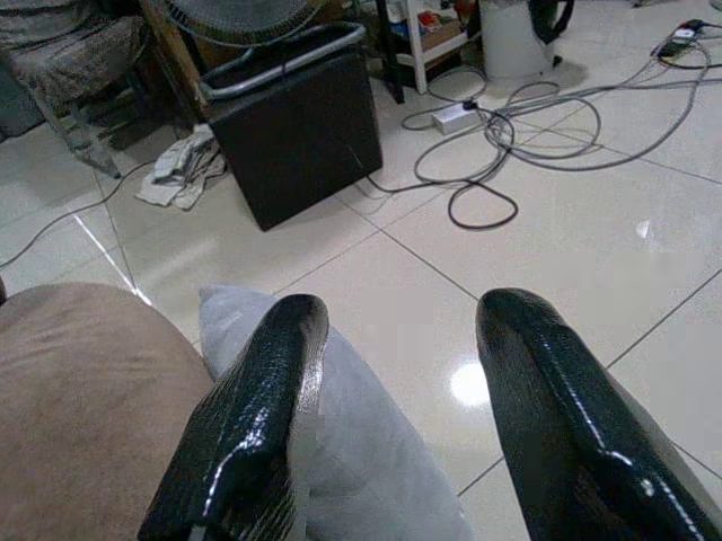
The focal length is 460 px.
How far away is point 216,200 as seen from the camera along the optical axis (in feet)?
4.318

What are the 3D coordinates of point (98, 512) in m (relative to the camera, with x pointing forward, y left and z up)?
(0.311, 0.180, -0.164)

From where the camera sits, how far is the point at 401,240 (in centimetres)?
100.9

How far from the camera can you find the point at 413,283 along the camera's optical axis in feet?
2.999

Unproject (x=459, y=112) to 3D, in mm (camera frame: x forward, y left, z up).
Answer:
(1292, -266, 443)

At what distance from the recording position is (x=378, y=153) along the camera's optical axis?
3.957 ft

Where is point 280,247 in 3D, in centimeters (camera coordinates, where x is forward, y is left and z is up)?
(108.6, 19.9, 5.3)

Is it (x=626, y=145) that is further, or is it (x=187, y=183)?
(x=187, y=183)

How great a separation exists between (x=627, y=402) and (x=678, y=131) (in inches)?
49.91

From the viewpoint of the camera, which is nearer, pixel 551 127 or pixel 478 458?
pixel 478 458

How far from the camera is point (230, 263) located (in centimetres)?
108.7

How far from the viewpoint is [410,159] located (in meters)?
1.236

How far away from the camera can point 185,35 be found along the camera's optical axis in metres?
1.063

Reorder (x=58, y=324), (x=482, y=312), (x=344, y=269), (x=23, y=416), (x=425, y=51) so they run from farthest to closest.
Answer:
1. (x=425, y=51)
2. (x=344, y=269)
3. (x=58, y=324)
4. (x=23, y=416)
5. (x=482, y=312)

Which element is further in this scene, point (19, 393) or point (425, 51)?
point (425, 51)

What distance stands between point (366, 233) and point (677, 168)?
2.235ft

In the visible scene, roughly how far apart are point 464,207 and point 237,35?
24.80 inches

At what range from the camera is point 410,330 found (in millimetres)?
837

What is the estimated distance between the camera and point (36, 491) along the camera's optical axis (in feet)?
1.046

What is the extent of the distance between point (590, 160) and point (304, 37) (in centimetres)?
73.9

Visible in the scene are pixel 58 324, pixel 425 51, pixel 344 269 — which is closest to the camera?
pixel 58 324

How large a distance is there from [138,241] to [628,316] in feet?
3.853

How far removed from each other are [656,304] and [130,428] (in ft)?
2.588
